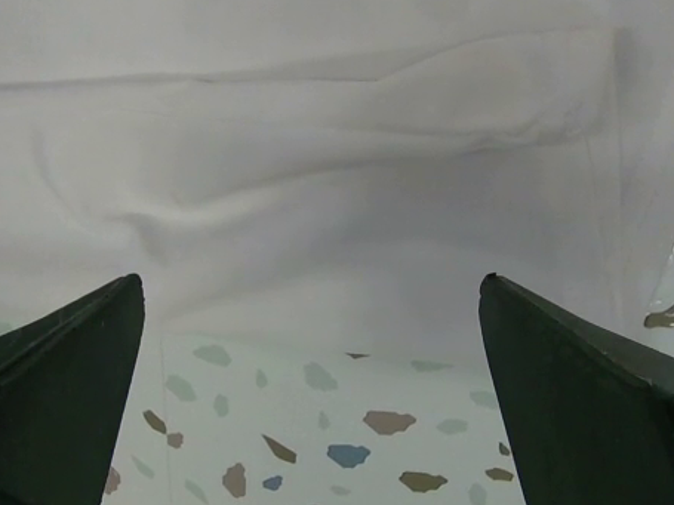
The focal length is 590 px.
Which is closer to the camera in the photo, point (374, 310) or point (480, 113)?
point (480, 113)

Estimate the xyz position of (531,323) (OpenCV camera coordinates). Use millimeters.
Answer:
(38, 14, 116)

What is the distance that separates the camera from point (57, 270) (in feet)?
0.829

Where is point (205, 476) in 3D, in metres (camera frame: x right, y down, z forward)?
(-0.062, 0.105, 0.277)

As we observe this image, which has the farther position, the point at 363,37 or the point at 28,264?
the point at 28,264

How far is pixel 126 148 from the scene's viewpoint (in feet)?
0.724

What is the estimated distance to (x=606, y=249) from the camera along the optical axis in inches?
7.54

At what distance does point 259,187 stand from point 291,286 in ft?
0.133

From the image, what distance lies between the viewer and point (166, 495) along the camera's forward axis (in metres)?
0.289

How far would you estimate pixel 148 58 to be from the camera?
0.205 m

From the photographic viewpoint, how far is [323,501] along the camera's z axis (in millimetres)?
264

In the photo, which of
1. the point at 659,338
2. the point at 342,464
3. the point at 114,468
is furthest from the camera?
the point at 114,468

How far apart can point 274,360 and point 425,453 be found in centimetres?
7.1

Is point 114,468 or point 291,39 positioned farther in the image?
point 114,468

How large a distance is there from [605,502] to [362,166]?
5.26 inches

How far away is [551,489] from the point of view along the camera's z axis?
109 millimetres

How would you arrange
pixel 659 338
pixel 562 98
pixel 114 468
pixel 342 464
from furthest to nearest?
pixel 114 468
pixel 342 464
pixel 659 338
pixel 562 98

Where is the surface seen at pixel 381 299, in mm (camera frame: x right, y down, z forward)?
(16, 17, 218)

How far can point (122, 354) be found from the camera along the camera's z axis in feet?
0.434

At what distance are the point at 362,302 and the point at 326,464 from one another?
0.081m

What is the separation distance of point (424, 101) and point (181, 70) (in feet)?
0.285

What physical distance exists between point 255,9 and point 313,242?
84mm

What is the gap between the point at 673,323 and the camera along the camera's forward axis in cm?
19.6
